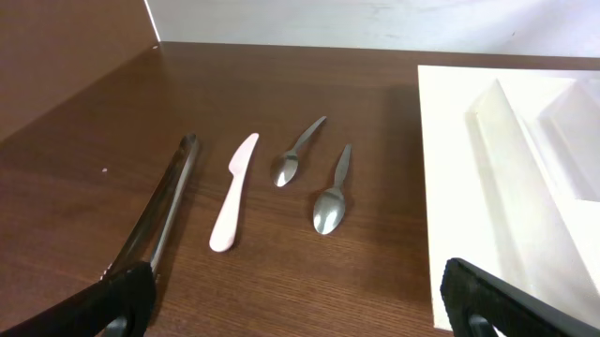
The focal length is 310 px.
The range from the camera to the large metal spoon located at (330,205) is twenty-seven centimetres.
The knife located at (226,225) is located twenty centimetres from the end effector's fingertips.
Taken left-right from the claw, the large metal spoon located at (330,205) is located three centimetres to the right.
